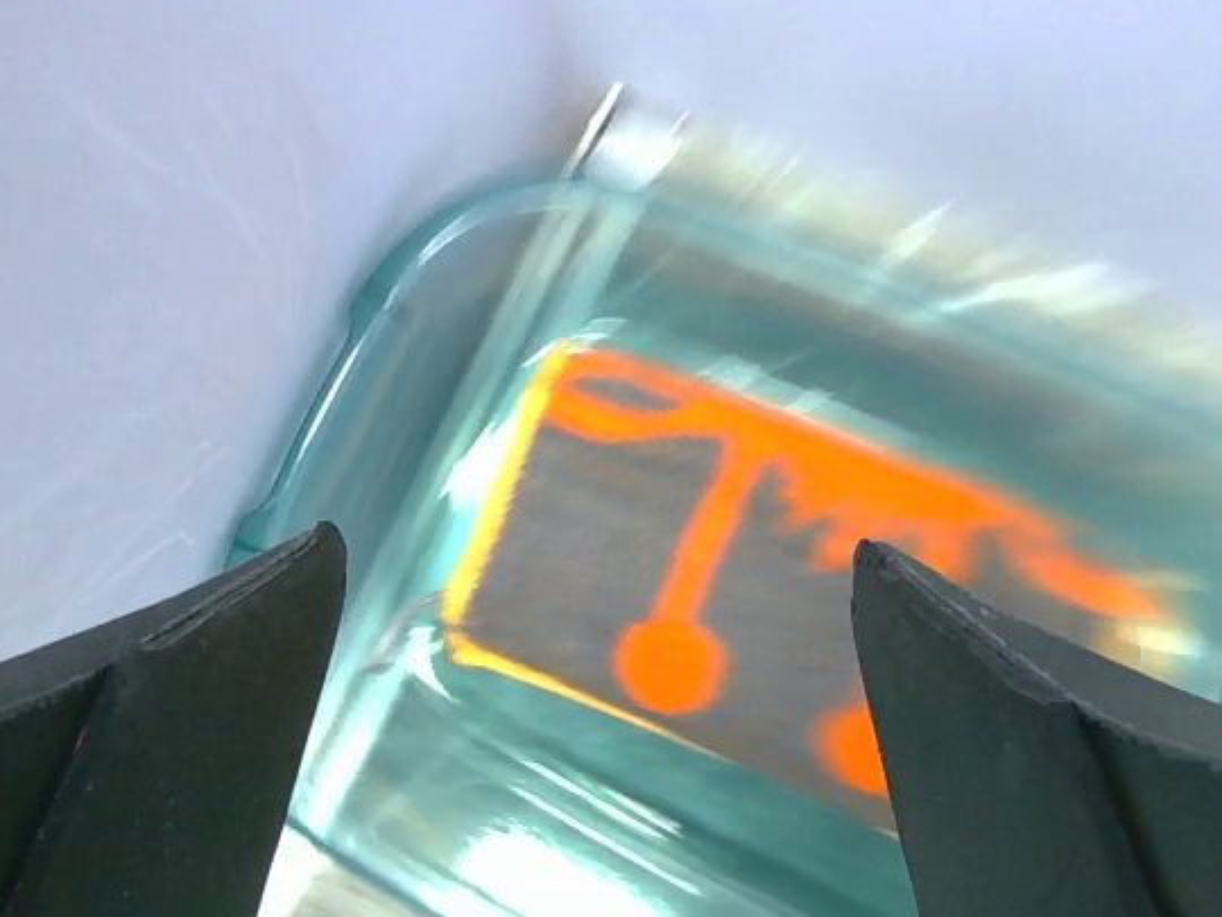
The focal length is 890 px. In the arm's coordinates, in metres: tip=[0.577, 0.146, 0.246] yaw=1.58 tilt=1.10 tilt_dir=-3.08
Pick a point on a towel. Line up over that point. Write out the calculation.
Towel: at (793, 583)
Going straight down, the gripper lands at: (677, 607)
Error right in the image ~ 0.044 m
Error up in the image ~ 0.010 m
Image right, in the arm's axes = (cos(yaw), sin(yaw)) = (cos(1.58), sin(1.58)) = (-0.009, 1.000)
Image up, in the arm's axes = (-sin(yaw), cos(yaw)) = (-1.000, -0.009)
Move = error right * image right + error up * image up = 0.044 * (-0.009, 1.000) + 0.010 * (-1.000, -0.009) = (-0.010, 0.044) m
Goal = tip + move = (0.577, 0.146) + (-0.010, 0.044) = (0.567, 0.190) m
Length of the move = sqrt((-0.010)**2 + 0.044**2) = 0.045 m
Lined up before the move (within 0.02 m)? 0.045 >= 0.02, so no
